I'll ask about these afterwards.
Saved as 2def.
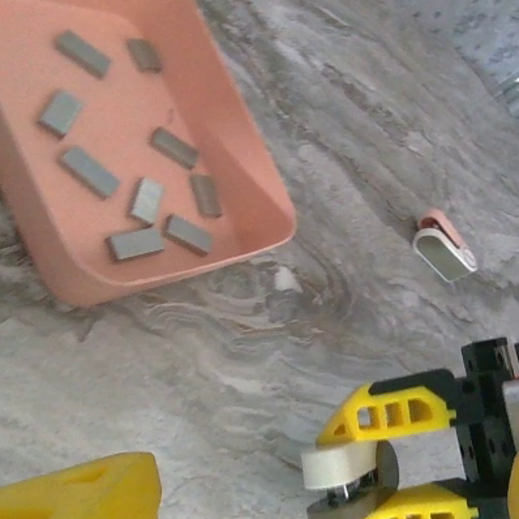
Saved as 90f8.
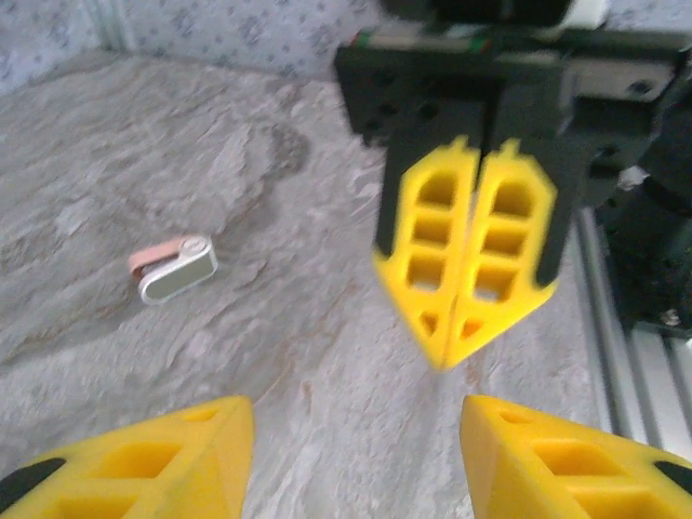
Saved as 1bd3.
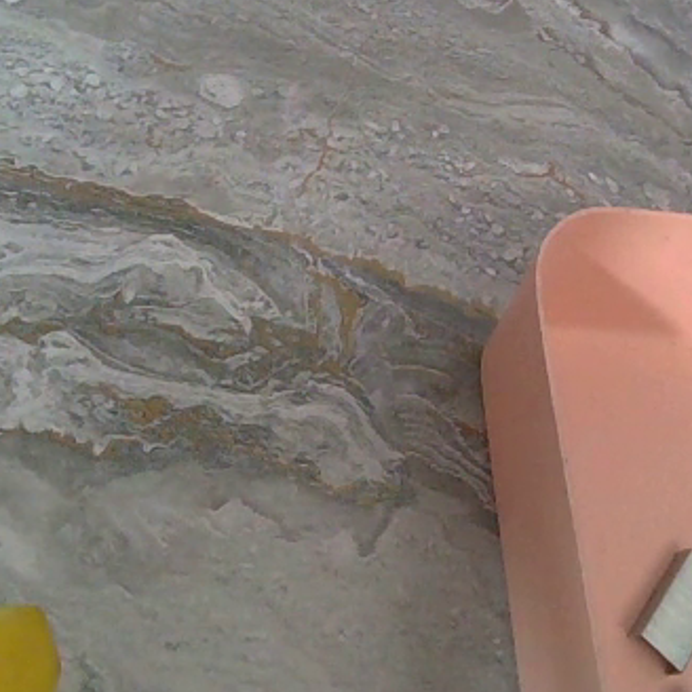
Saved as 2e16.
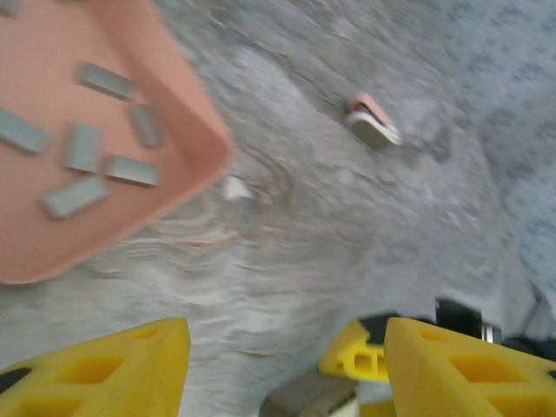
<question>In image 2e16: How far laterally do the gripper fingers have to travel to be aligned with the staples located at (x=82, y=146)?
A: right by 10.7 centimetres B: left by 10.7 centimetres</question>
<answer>B</answer>
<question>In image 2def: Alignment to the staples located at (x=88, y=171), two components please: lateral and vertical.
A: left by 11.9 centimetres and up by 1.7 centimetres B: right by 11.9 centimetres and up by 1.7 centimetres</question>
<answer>A</answer>
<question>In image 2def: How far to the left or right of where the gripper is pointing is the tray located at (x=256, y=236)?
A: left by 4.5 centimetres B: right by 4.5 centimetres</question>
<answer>A</answer>
